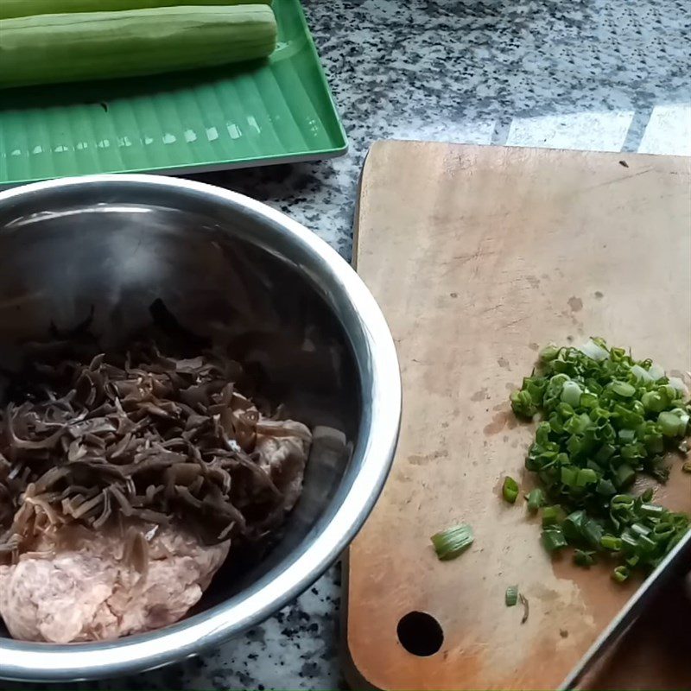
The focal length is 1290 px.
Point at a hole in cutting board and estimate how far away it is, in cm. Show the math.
Location: (420, 633)
Edge pixels: (401, 618), (438, 649)
Size in pixels = sqrt((438 - 401)**2 + (649 - 618)**2) = 48 px
Real size ~ 2.3 cm
Depth = focal length * real size / size in pixels = 1290 * 2.3 / 48 = 61.8 cm
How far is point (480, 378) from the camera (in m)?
0.703
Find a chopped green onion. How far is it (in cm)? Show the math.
Location: (453, 542)
Edge pixels: (435, 551), (472, 530)
Size in pixels = sqrt((472 - 435)**2 + (551 - 530)**2) = 43 px
Real size ~ 2.1 cm
Depth = focal length * real size / size in pixels = 1290 * 2.1 / 43 = 63.0 cm
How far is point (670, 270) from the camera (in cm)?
76.5
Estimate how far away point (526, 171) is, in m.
0.802
